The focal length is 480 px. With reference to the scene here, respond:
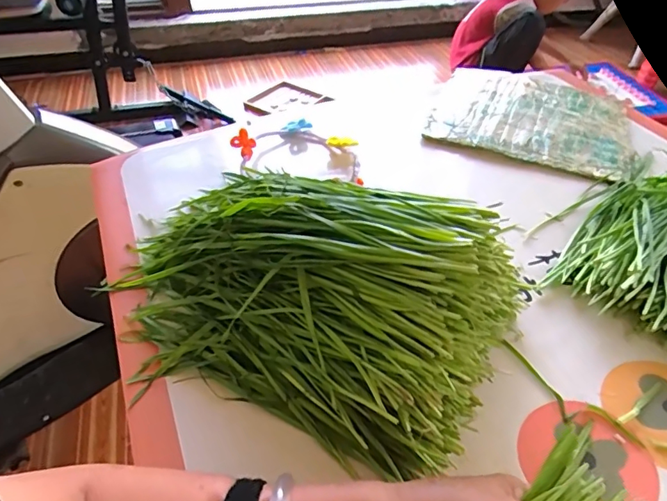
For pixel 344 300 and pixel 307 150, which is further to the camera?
pixel 307 150

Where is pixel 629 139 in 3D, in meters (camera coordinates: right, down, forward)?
(0.421, -0.157, 0.686)

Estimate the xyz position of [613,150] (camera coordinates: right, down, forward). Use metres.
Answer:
(0.384, -0.136, 0.661)

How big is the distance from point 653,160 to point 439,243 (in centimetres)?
48.9

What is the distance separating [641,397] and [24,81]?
248.7 cm

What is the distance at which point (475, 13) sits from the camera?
221.4cm

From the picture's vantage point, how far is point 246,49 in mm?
2724

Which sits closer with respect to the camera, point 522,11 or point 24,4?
point 24,4

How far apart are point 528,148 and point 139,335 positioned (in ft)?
1.793

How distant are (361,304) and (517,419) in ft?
0.538

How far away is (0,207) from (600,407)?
907 millimetres

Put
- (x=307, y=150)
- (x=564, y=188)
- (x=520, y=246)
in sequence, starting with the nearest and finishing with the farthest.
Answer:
(x=520, y=246)
(x=564, y=188)
(x=307, y=150)

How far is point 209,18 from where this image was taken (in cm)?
254.4

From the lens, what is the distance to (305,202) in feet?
1.288

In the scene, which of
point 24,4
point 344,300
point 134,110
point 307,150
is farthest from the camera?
point 134,110

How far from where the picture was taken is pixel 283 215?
39.3cm

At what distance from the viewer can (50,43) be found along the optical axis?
213.9 cm

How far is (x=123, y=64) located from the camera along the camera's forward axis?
6.740ft

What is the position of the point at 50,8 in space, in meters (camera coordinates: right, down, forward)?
(-1.011, -0.865, 1.723)

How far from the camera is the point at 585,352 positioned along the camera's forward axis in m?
0.432

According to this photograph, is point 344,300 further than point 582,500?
Yes

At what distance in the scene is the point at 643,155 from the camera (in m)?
0.663

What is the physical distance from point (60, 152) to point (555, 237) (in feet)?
2.600
